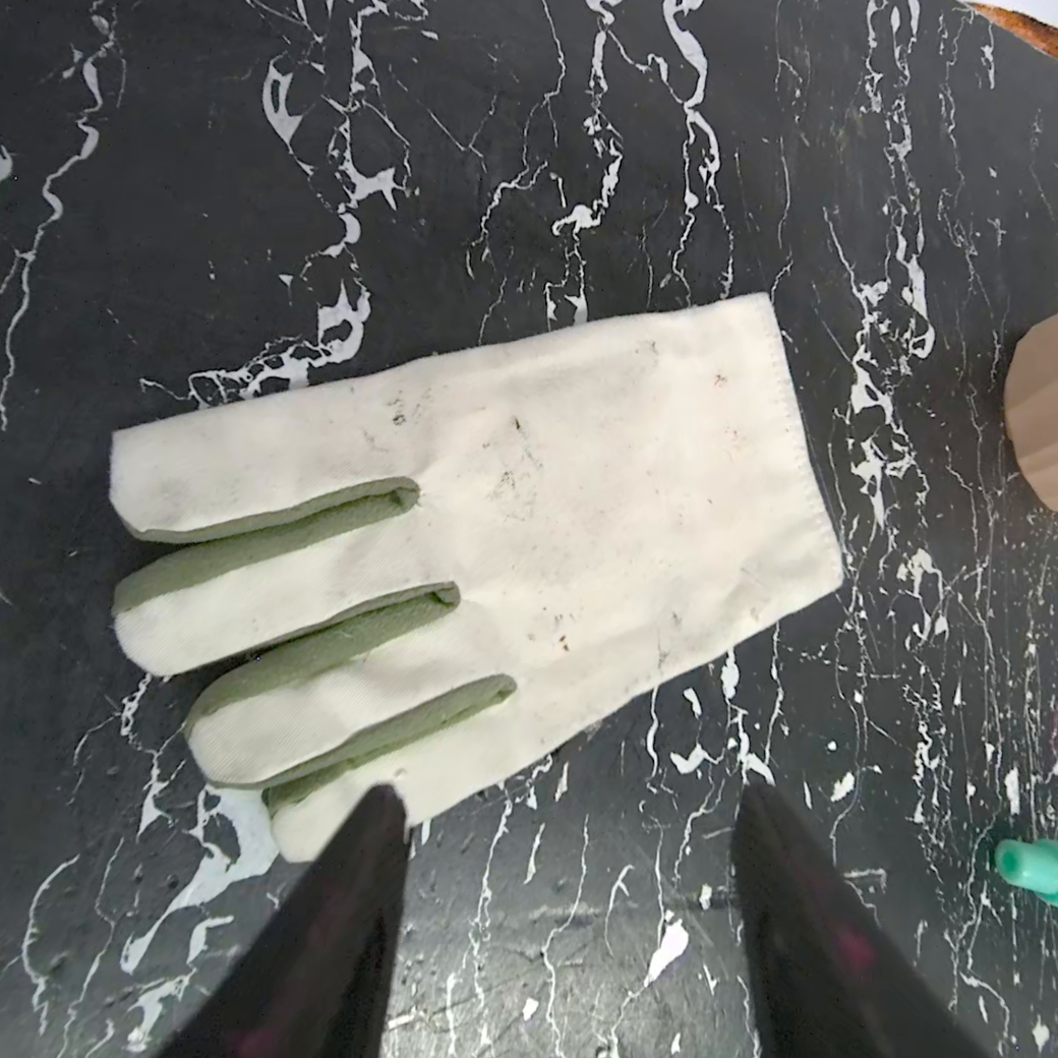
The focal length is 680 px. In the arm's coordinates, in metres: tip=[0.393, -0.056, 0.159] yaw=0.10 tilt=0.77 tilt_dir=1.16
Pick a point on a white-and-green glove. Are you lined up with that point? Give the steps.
White-and-green glove: at (521, 517)
Where the gripper would land if lowered vertically: (395, 682)
Offset right in the image ≈ 0.041 m
Offset up in the image ≈ 0.049 m
Image right, in the arm's axes = (cos(yaw), sin(yaw)) = (cos(0.10), sin(0.10)) = (0.995, 0.100)
Image up, in the arm's axes = (-sin(yaw), cos(yaw)) = (-0.100, 0.995)
Move = offset right × image right + offset up × image up = 0.041 × (0.995, 0.100) + 0.049 × (-0.100, 0.995) = (0.036, 0.053) m
Goal = tip + move = (0.393, -0.056) + (0.036, 0.053) = (0.429, -0.003) m
Length of the move = √(0.036² + 0.053²) = 0.064 m
Lined up (within 0.02 m)? 0.064 ≥ 0.02, so no
